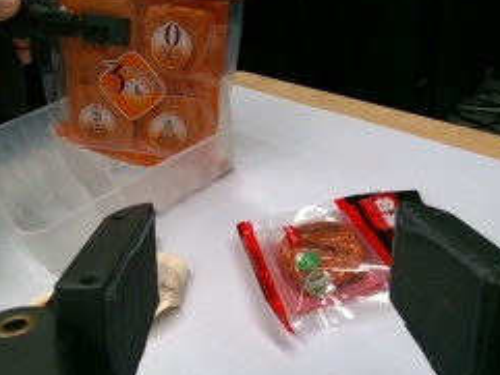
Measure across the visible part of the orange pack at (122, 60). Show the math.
Real span: about 15.9 cm
Endpoints: (54, 60), (235, 60)
Span in the image = 235 - 54 = 181 px
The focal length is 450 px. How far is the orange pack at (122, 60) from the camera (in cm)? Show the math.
Depth = focal length * real span / span in the image = 450 * 15.9 / 181 = 39.5 cm
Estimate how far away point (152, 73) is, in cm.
39.4
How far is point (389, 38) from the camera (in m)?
1.578
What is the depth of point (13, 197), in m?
0.452
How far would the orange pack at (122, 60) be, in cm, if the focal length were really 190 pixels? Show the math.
Depth = focal length * real span / span in the image = 190 * 15.9 / 181 = 16.7 cm
